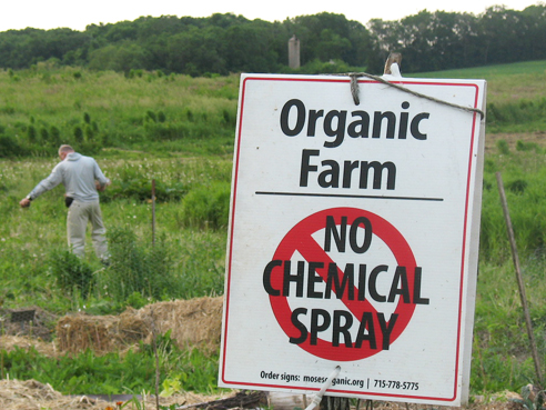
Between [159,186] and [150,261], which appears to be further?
[159,186]

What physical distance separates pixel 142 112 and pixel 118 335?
20878mm

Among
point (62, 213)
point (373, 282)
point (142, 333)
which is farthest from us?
point (62, 213)

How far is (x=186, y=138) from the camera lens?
22.7 m

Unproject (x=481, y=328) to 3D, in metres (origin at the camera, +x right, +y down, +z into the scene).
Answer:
(1.67, 0.99, 5.51)

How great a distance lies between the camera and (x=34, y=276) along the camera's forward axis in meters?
7.39

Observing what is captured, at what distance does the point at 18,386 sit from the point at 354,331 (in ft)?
6.97

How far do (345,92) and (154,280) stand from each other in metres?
4.71

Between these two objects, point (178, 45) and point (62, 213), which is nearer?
point (62, 213)

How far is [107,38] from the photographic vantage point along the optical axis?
62.3m

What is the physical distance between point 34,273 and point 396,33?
2278cm

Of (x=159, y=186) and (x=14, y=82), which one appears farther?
(x=14, y=82)

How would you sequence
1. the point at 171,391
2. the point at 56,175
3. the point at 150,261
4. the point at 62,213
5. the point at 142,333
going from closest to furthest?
the point at 171,391, the point at 142,333, the point at 150,261, the point at 56,175, the point at 62,213

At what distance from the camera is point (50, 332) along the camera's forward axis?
5324 mm

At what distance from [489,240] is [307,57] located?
32.7 m

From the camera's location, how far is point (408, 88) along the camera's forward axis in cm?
200

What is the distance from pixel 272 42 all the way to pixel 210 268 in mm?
39807

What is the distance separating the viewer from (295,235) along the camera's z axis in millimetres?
1992

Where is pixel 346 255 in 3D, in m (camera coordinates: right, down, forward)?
(0.21, 0.15, 1.98)

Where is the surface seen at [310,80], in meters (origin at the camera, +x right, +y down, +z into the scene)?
(0.11, -0.37, 2.02)

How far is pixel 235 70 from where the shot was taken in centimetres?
4747

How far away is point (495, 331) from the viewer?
538cm

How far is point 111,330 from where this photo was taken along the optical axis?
487 centimetres
